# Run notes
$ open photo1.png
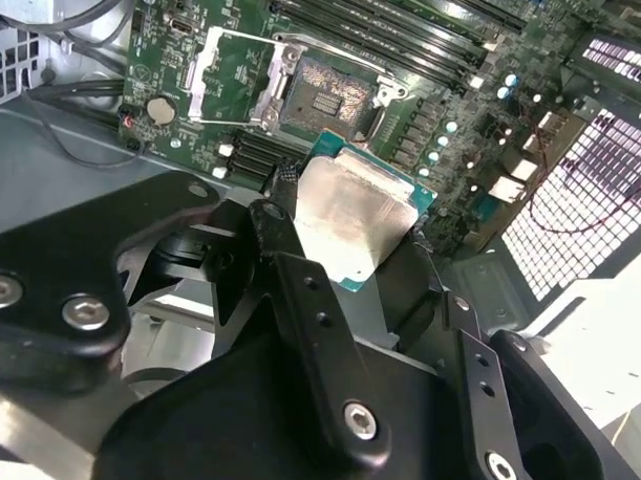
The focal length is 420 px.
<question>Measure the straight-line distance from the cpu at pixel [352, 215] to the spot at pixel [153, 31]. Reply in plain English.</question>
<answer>Estimated: 22.9 cm.</answer>
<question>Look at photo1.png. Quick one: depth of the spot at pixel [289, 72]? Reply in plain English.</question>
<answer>Roughly 29.3 cm from the viewpoint.</answer>
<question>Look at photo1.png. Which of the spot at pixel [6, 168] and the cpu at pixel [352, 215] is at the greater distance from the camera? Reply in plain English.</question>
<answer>The farther one is the spot at pixel [6, 168].</answer>
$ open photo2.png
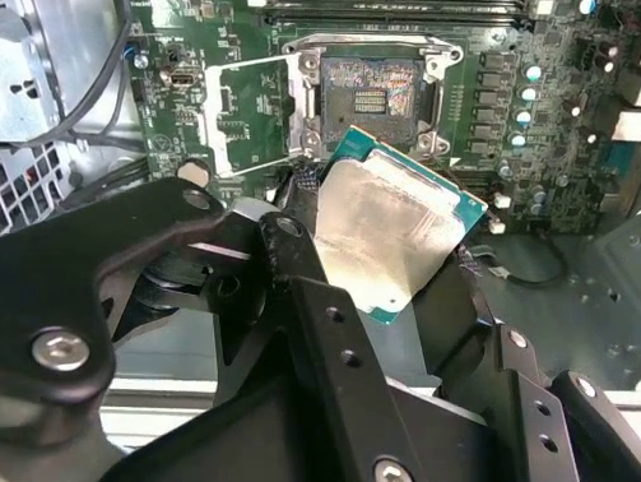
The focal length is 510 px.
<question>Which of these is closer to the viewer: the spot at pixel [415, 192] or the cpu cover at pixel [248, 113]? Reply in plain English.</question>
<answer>The spot at pixel [415, 192], I think.</answer>
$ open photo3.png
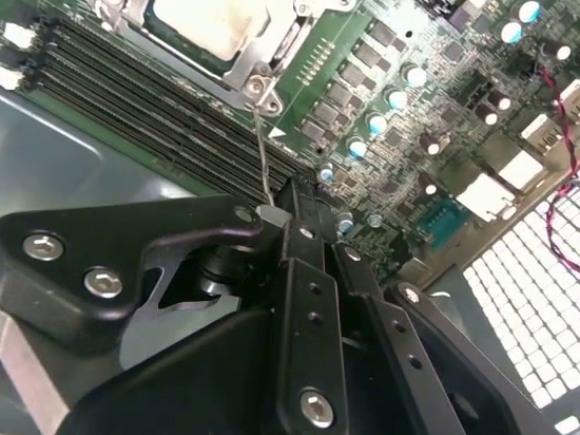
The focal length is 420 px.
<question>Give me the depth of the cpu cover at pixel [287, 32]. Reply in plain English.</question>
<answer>Approximately 18.0 cm.</answer>
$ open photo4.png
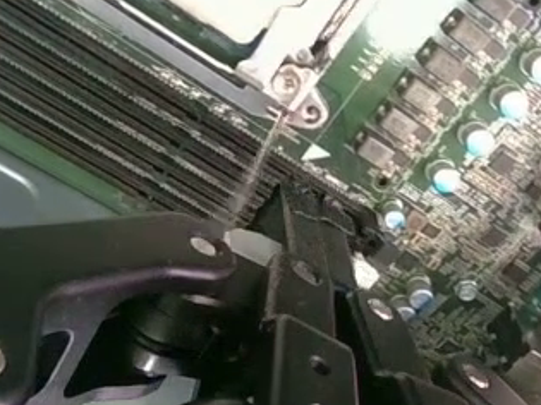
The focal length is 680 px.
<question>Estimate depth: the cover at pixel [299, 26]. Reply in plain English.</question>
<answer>About 19.0 cm.</answer>
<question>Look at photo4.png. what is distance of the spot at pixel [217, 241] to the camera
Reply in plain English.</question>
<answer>I'd say 11.4 cm.</answer>
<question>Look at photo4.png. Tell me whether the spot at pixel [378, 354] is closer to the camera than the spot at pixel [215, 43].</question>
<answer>Yep</answer>
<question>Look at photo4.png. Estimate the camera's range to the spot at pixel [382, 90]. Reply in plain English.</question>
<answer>The camera is 20.4 cm from the spot at pixel [382, 90].</answer>
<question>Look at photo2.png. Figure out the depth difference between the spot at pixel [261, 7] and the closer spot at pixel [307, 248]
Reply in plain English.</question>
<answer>Looks like 15.9 cm.</answer>
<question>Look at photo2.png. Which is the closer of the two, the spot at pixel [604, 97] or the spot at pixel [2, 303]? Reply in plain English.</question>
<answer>The closer one is the spot at pixel [2, 303].</answer>
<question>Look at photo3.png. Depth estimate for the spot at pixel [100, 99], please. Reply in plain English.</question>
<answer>The spot at pixel [100, 99] sits about 19.7 cm away.</answer>
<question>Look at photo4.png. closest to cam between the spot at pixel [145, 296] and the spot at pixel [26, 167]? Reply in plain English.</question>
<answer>The spot at pixel [145, 296], by the look of it.</answer>
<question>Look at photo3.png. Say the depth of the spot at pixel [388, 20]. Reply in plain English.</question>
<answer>I'd estimate 18.3 cm.</answer>
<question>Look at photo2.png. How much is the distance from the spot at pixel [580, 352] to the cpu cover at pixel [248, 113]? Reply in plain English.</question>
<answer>23.3 cm or so.</answer>
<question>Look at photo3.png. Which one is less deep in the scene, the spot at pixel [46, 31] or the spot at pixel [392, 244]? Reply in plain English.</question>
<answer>The spot at pixel [46, 31] is closer to the camera.</answer>
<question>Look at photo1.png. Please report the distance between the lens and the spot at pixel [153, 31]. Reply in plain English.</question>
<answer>It's 28.2 cm away.</answer>
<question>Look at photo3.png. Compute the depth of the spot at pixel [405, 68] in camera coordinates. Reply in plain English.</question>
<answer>It's 19.2 cm away.</answer>
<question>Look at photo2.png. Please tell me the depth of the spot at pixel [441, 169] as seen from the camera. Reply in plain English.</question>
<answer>Looks like 32.6 cm.</answer>
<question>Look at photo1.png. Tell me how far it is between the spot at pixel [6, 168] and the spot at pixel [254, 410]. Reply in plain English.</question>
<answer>Around 28.2 cm, point to point.</answer>
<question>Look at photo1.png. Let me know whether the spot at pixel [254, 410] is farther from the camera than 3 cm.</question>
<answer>Yep</answer>
